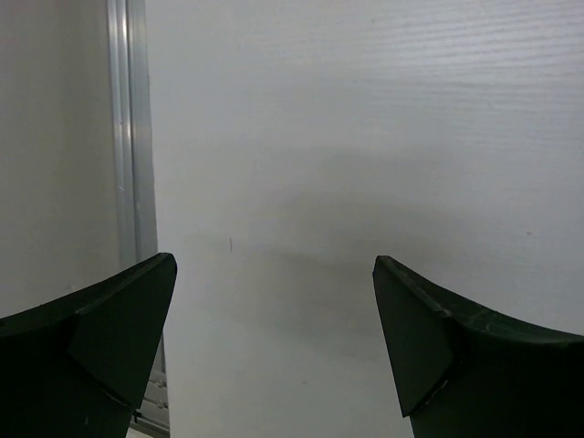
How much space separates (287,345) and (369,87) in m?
0.226

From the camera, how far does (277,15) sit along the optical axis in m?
0.261

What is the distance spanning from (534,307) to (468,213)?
7.9 centimetres

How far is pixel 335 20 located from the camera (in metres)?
0.248

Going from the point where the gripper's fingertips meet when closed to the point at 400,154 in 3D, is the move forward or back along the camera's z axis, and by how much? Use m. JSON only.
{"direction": "forward", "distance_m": 0.103}

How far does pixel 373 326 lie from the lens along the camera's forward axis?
0.950 ft

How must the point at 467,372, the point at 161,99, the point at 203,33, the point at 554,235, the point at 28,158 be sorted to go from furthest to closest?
the point at 28,158, the point at 161,99, the point at 203,33, the point at 554,235, the point at 467,372

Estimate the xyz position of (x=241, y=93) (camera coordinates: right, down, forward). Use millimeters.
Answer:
(-35, -103, 285)

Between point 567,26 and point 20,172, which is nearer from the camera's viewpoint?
point 567,26

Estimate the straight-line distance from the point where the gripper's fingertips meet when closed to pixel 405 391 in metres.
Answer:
0.068

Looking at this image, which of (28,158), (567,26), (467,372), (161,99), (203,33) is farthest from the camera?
(28,158)

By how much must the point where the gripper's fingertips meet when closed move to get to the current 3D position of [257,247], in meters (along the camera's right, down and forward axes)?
(-0.018, 0.005, 0.162)

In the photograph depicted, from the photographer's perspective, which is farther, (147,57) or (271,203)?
(147,57)

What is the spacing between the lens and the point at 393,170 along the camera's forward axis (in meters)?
0.256

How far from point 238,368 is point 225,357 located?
16 millimetres

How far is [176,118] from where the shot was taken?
0.311 meters

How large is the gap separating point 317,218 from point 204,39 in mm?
169

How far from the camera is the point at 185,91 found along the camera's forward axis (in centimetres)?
30.2

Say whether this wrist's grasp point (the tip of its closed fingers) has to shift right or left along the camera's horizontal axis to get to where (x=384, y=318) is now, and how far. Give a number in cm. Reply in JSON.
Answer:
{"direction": "right", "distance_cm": 4.2}

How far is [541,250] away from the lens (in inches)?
9.23

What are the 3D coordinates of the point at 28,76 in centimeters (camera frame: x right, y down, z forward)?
(-23.1, -13.2, 31.9)

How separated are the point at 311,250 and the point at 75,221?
0.815ft

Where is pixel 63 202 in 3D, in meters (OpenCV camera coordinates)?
(-0.220, -0.020, 0.353)

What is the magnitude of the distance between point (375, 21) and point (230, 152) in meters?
0.145

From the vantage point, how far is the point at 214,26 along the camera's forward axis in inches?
11.03

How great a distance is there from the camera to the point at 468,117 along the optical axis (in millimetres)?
232

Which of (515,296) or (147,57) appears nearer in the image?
(515,296)
